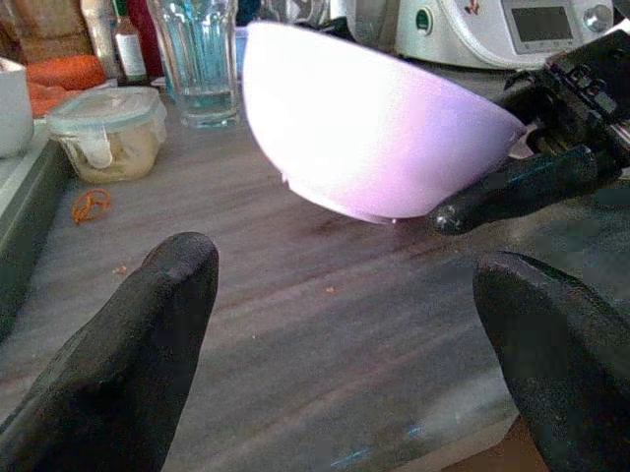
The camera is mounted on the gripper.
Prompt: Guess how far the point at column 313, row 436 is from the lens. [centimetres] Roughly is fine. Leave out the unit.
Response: 12

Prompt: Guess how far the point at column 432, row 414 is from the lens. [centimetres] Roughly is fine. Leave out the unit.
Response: 13

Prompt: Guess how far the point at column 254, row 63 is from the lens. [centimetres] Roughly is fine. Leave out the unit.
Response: 18

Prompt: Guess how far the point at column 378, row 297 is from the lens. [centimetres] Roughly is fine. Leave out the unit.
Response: 17

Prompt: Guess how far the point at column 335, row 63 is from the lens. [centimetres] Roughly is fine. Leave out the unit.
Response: 15

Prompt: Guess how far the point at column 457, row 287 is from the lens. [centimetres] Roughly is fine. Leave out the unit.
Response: 17

